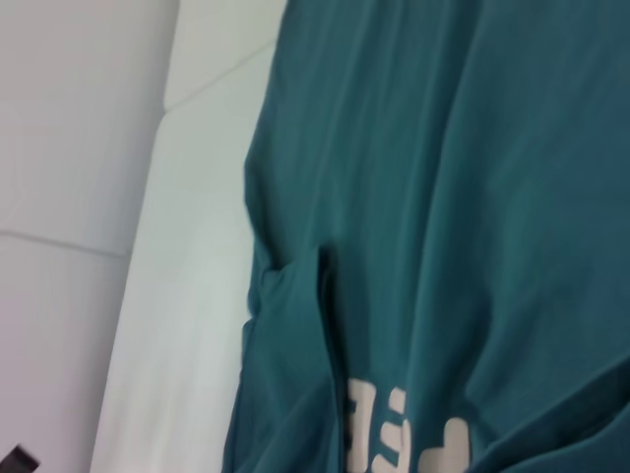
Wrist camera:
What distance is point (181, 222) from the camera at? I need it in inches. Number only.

27.8

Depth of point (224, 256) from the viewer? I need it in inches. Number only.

23.2

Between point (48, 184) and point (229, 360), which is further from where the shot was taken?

point (48, 184)

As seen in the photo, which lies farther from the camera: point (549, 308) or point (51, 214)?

point (51, 214)

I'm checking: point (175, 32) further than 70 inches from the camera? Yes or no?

no

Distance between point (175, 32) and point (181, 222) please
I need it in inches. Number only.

13.3

